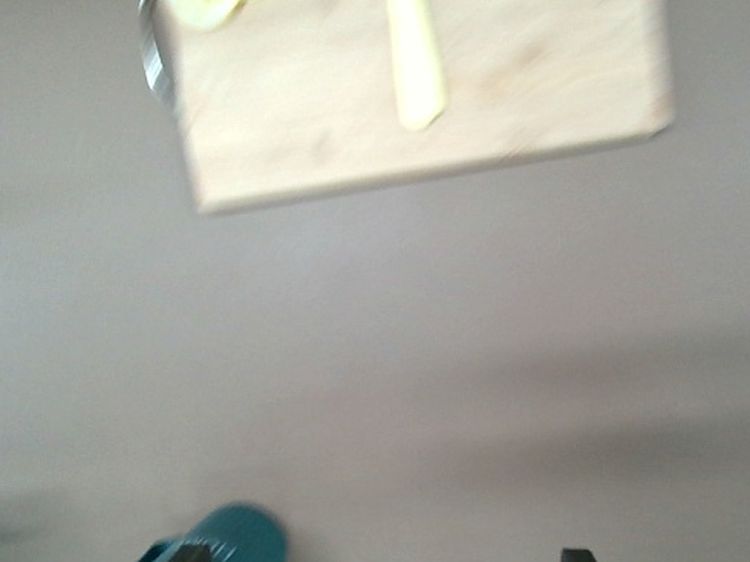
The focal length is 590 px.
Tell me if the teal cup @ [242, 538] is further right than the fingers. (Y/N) N.
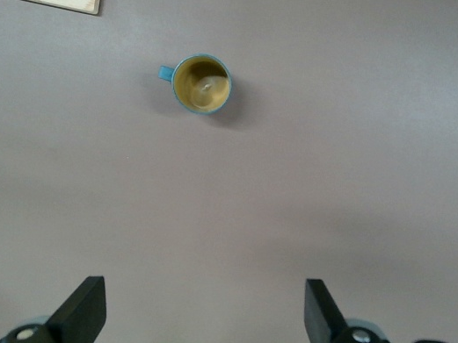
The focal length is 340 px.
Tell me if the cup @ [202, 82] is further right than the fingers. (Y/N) N.
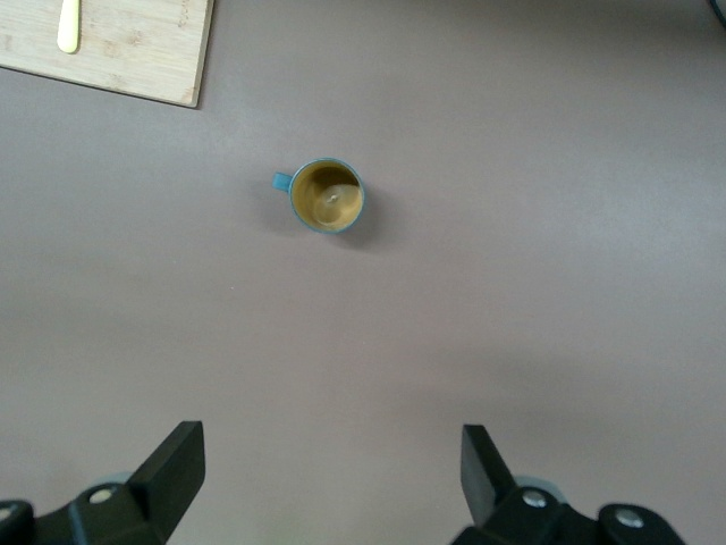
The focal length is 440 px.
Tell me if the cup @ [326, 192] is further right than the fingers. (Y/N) N.
